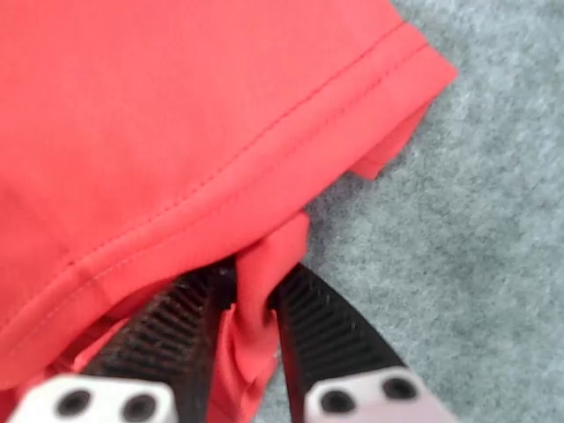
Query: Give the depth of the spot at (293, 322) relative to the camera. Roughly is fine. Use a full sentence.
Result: The camera depth at the spot at (293, 322) is 10 cm.
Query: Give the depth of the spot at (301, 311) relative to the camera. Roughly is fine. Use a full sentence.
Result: The camera depth at the spot at (301, 311) is 10 cm.
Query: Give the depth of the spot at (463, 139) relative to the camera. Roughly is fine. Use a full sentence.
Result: The camera depth at the spot at (463, 139) is 12 cm.
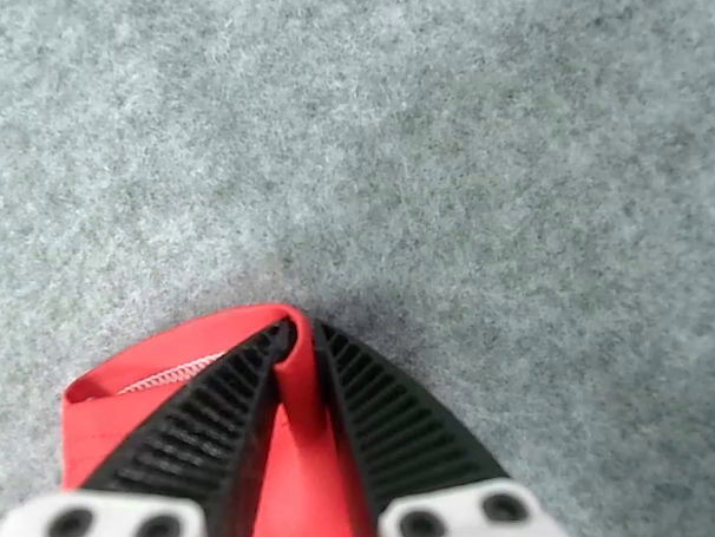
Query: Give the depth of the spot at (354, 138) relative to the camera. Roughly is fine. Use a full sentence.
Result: The camera depth at the spot at (354, 138) is 15 cm.
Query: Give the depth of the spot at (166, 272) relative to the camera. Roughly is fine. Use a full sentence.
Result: The camera depth at the spot at (166, 272) is 16 cm.
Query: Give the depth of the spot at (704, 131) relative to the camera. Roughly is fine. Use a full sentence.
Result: The camera depth at the spot at (704, 131) is 13 cm.
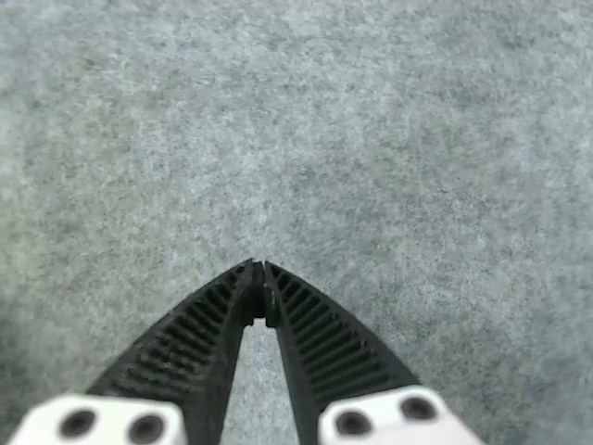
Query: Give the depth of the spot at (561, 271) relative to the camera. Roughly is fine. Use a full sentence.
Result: The camera depth at the spot at (561, 271) is 16 cm.
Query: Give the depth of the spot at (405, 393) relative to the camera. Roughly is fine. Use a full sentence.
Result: The camera depth at the spot at (405, 393) is 8 cm.
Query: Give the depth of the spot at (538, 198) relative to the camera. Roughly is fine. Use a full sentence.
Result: The camera depth at the spot at (538, 198) is 16 cm.
